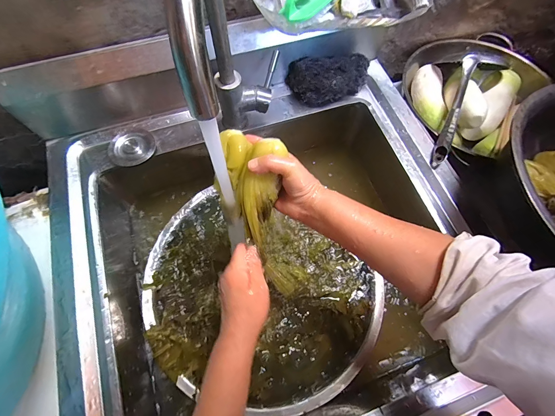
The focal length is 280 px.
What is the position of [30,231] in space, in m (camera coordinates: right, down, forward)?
(-0.456, 0.044, 0.524)

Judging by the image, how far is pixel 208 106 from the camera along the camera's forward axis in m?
0.218

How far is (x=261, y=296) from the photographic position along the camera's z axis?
1.083ft

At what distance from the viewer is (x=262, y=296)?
33.0 cm

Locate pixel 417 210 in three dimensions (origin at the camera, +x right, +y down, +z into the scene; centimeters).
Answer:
(26.2, 0.4, 52.9)

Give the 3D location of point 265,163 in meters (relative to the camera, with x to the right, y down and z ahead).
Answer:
(-0.014, -0.052, 0.332)

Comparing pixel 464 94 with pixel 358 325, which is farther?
pixel 464 94

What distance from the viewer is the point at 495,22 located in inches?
28.20

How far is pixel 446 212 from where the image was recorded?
502mm

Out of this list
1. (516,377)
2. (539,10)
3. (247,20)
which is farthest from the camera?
(539,10)

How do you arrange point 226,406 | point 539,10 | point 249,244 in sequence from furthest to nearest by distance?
point 539,10, point 249,244, point 226,406

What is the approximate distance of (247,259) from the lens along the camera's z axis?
34.9cm

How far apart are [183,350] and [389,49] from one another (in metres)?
0.792

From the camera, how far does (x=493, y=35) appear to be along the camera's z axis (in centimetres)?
73.6

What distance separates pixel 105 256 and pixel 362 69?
59.8cm

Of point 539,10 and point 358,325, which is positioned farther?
point 539,10

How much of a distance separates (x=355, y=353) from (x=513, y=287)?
13.17 inches

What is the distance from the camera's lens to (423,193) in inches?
20.38

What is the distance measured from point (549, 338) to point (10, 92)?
2.367ft

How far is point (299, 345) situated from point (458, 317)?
0.319m

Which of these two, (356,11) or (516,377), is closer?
(516,377)

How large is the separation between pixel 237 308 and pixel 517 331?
0.248 meters

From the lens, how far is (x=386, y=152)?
0.573m
